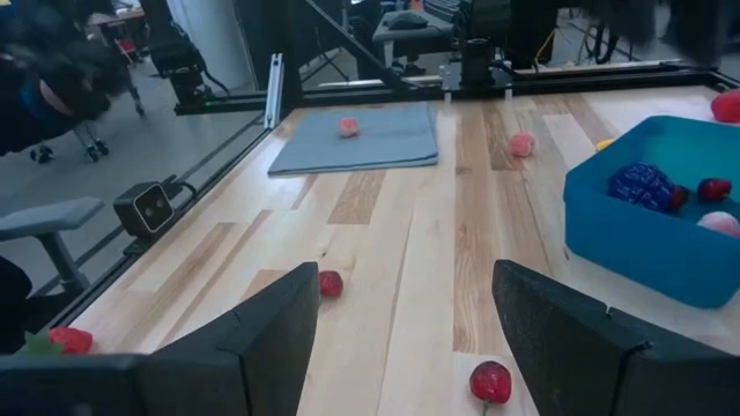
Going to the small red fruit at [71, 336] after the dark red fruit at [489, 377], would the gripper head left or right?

left

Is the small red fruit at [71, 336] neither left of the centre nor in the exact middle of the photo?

no

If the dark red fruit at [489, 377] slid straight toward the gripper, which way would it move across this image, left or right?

left

